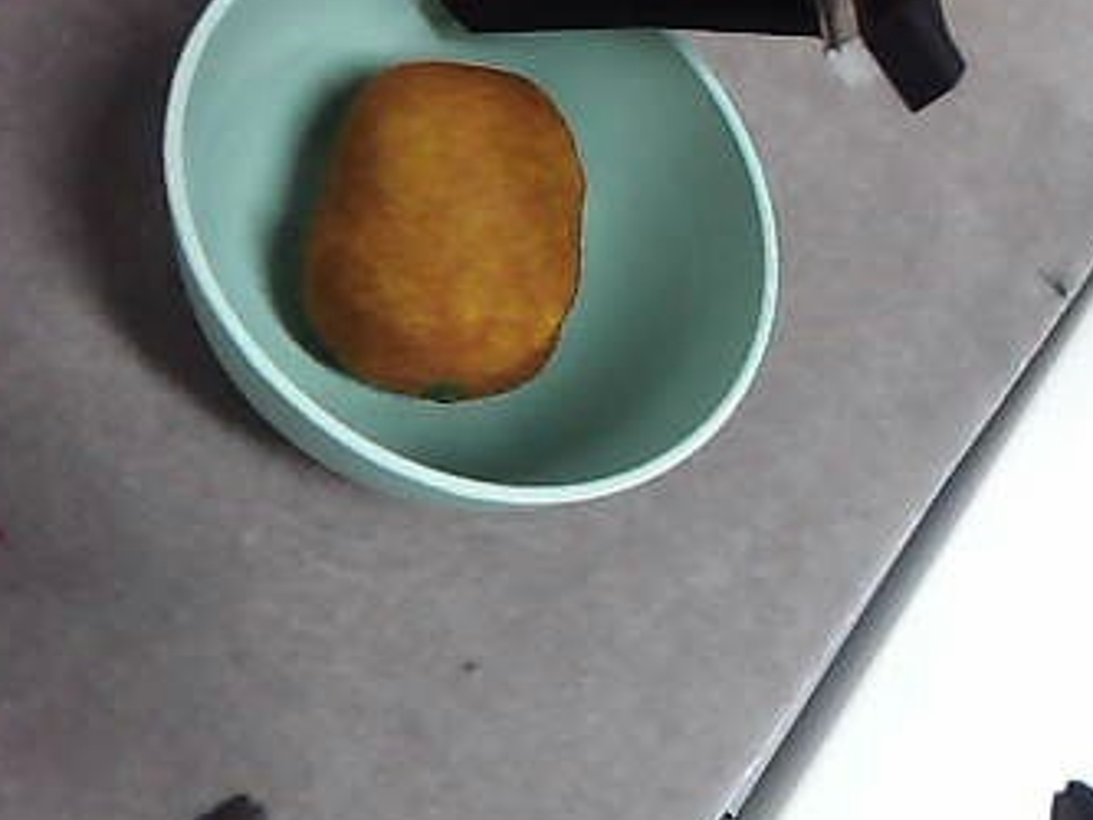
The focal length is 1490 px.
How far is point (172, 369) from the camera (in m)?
0.30
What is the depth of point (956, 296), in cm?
39.7
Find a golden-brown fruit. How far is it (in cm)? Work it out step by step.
Position in the image: (448, 224)
Edge pixels: (430, 394), (460, 64)
Size in pixels = √((460 - 430)² + (394 - 64)²) = 331 px
Real size ≈ 6.6 cm
Depth = focal length · real size / size in pixels = 1490 · 6.6 / 331 = 29.7 cm
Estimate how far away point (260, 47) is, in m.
0.29
